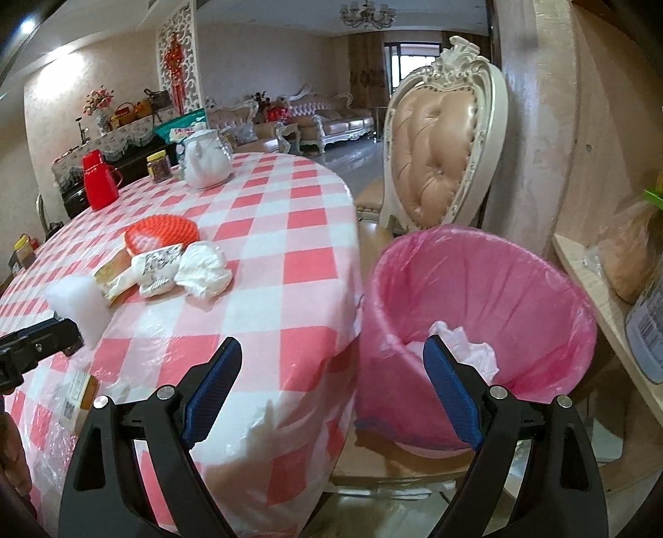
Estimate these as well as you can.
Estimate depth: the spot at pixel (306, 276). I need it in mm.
260 mm
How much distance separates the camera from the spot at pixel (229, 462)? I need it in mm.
121 mm
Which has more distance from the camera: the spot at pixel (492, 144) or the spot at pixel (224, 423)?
the spot at pixel (492, 144)
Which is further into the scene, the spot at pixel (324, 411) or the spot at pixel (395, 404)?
the spot at pixel (324, 411)
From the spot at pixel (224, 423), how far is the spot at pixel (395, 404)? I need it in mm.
125 mm
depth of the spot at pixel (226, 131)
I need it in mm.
2520 mm
